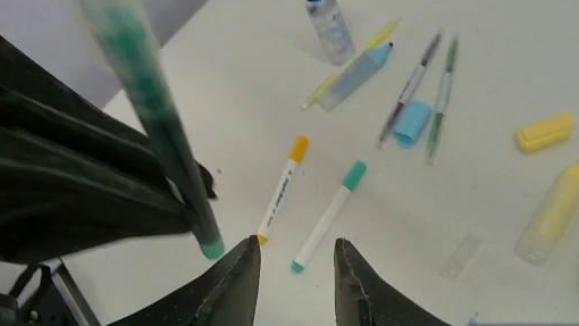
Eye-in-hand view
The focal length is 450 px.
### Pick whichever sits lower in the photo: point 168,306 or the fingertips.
point 168,306

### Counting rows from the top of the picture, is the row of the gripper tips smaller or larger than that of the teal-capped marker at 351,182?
larger

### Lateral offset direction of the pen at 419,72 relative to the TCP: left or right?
right

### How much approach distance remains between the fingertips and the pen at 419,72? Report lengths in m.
0.313 m

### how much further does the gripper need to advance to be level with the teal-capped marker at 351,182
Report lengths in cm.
20.6 cm

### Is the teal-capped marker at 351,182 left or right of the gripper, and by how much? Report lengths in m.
right 0.040 m

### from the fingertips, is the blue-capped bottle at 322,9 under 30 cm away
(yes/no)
no

